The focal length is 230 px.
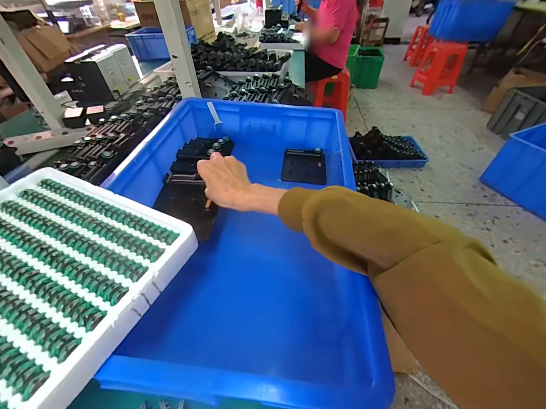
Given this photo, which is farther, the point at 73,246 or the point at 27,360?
the point at 73,246

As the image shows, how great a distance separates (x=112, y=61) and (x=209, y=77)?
43.9 centimetres

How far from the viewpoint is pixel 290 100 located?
0.81 meters

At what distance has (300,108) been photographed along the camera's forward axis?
62.1 cm

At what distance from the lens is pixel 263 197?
0.30 metres

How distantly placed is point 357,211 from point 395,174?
6.405 ft

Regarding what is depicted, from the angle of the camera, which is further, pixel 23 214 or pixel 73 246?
pixel 23 214

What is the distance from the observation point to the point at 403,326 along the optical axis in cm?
21.4

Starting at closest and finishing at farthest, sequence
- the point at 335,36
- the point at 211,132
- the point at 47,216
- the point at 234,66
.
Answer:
the point at 47,216, the point at 211,132, the point at 234,66, the point at 335,36

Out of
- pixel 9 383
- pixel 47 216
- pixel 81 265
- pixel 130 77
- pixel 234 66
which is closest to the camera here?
pixel 9 383

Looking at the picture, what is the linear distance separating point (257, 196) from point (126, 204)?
6.82 inches

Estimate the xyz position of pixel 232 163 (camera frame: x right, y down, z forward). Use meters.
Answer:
(-0.063, -0.065, 0.366)

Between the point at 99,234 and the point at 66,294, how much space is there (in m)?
0.07

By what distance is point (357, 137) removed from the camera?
2.18 metres

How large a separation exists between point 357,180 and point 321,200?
1663 millimetres

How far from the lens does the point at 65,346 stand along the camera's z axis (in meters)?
0.20

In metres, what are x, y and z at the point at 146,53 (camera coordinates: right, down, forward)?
(-0.802, -0.961, 1.484)

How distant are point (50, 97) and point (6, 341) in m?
0.79

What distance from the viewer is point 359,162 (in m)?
1.91

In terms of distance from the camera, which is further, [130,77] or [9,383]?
[130,77]

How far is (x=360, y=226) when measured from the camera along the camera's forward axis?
0.22 metres

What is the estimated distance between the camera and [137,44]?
4.788 feet

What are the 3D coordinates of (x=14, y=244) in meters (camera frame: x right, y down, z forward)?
(-0.298, 0.047, 0.269)
